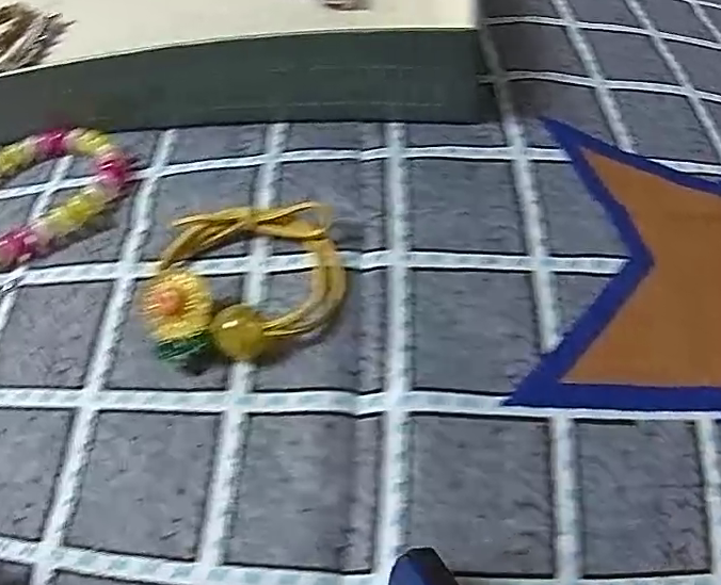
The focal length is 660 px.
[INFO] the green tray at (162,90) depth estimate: 21 centimeters
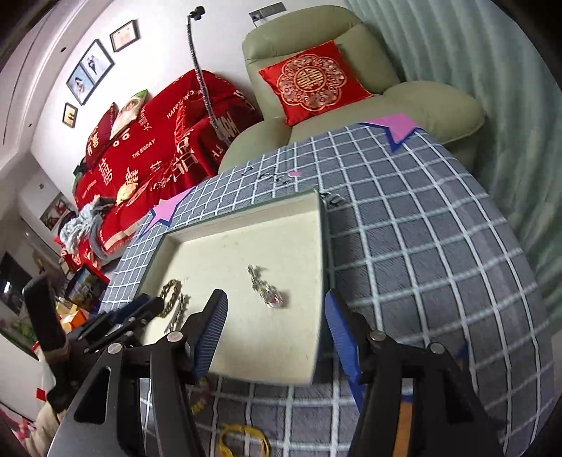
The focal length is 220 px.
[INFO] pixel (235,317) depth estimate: 22 centimeters
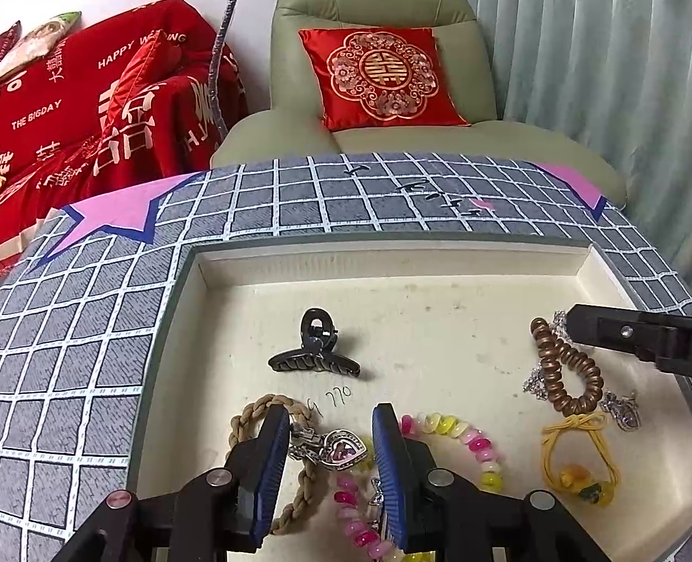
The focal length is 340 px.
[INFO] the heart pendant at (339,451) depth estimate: 12 centimeters
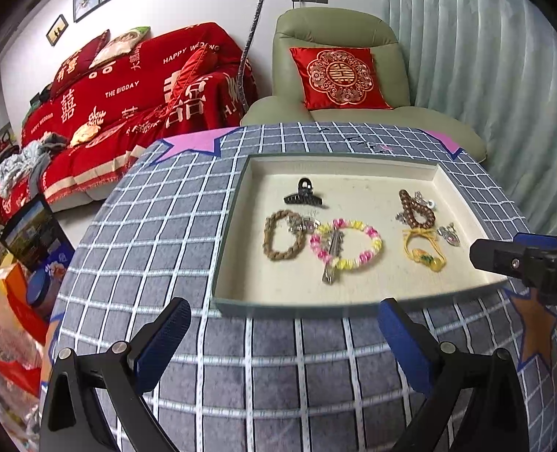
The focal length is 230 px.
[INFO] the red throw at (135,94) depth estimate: 111 centimeters
